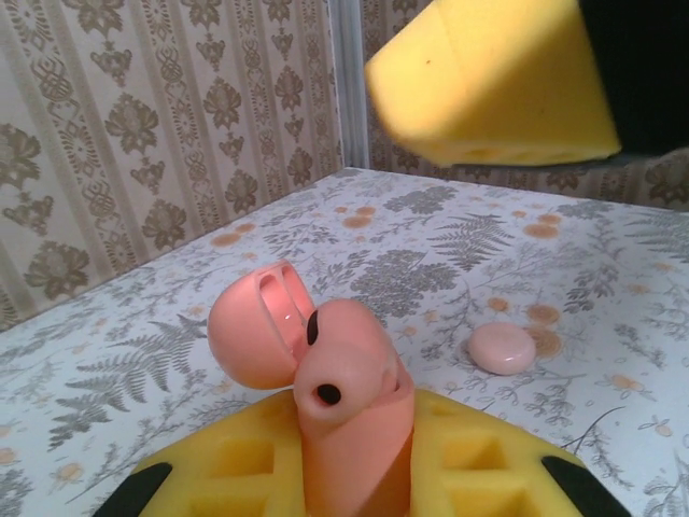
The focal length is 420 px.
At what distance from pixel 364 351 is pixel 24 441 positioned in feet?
1.14

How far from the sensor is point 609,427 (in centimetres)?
26.9

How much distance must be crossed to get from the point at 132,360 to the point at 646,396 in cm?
40.5

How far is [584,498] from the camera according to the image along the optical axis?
5.7cm

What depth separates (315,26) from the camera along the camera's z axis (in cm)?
73.0

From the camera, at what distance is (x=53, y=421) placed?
31.3cm

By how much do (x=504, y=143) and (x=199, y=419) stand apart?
0.29 metres

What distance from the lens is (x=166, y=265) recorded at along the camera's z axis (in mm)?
521

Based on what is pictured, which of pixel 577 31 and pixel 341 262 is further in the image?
pixel 341 262

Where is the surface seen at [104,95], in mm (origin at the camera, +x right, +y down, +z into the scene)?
(-285, -192, 487)

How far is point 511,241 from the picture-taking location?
50.1 cm

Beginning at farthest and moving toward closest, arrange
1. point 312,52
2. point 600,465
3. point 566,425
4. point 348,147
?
point 348,147
point 312,52
point 566,425
point 600,465

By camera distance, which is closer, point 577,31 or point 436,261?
point 577,31

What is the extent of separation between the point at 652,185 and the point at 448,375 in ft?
1.61

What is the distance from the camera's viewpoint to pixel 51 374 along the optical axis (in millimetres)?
360

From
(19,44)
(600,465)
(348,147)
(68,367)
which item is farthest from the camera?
(348,147)

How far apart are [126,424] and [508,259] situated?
39.8cm

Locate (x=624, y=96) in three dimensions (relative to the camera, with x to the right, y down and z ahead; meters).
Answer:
(0.061, -0.036, 0.091)

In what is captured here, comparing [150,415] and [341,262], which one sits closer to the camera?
[150,415]

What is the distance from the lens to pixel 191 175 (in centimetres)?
60.1

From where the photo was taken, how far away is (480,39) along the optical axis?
8.1 cm

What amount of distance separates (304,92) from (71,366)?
568 millimetres

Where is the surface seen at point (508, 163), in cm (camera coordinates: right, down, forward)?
(3.6, -2.1, 9.3)
